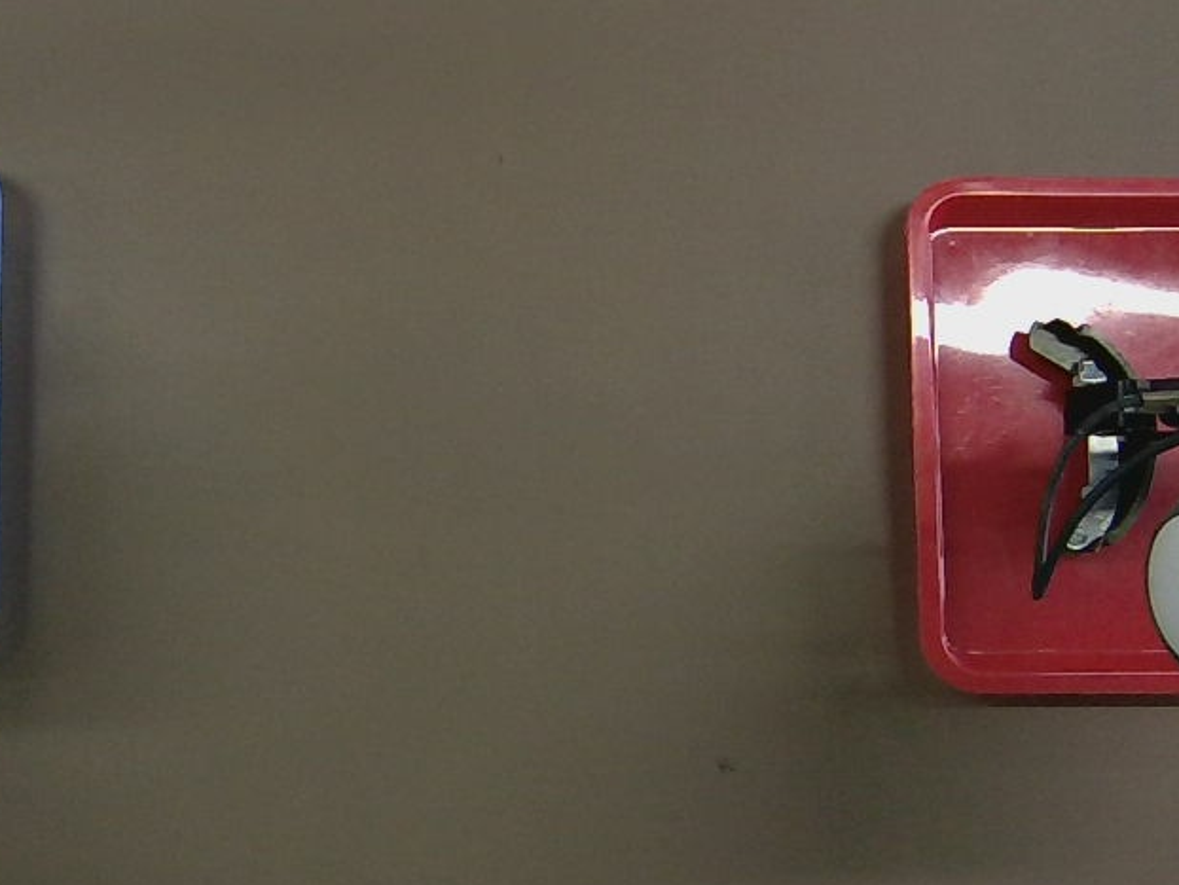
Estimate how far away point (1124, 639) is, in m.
0.84
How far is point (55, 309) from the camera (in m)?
0.87
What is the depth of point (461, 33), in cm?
89.0
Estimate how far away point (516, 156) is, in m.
0.88
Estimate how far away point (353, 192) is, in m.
0.88
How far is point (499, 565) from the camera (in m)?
0.85
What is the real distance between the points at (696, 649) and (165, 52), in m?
0.54
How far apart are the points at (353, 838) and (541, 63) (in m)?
0.53
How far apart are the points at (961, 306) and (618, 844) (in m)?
0.42
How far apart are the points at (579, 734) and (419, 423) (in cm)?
22.7
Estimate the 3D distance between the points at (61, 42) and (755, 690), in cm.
63.9
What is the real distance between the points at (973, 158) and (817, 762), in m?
0.42
